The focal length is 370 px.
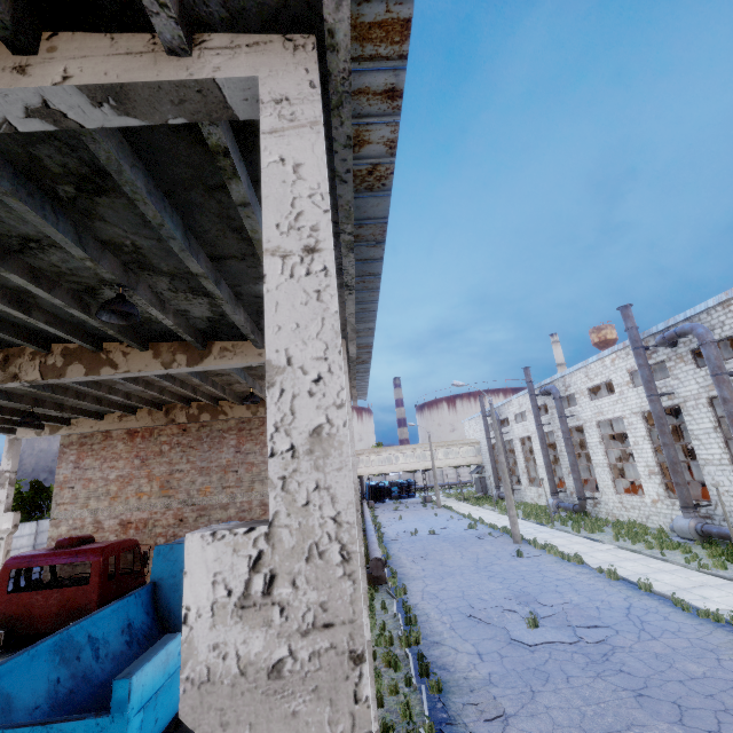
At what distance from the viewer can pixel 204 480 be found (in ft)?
48.3

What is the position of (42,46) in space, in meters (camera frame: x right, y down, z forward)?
(-2.13, -2.11, 2.42)

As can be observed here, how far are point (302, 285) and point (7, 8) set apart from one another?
8.16ft

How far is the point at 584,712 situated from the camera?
7348 millimetres

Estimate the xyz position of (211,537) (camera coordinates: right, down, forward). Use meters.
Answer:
(-0.69, 0.76, 1.63)

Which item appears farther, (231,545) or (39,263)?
(39,263)

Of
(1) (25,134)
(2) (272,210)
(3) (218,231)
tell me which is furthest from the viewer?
(3) (218,231)

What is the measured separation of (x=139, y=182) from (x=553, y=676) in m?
12.3

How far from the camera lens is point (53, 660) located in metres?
5.90

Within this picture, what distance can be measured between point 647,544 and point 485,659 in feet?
44.8

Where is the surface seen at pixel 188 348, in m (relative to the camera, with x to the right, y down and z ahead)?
(-3.95, -0.39, 8.12)

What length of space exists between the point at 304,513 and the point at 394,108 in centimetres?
326

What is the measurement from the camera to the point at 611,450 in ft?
89.2

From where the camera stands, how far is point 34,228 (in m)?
4.48

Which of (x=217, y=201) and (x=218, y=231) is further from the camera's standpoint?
(x=218, y=231)

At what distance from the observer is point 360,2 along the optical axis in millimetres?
2398

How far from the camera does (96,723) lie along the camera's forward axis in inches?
143

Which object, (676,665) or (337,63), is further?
(676,665)

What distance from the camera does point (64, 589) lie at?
10172 mm

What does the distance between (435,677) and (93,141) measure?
11998 millimetres

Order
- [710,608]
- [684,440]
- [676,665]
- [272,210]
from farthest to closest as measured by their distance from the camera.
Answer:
1. [684,440]
2. [710,608]
3. [676,665]
4. [272,210]

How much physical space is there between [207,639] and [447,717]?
8.97 m

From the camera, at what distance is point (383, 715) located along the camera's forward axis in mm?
7891
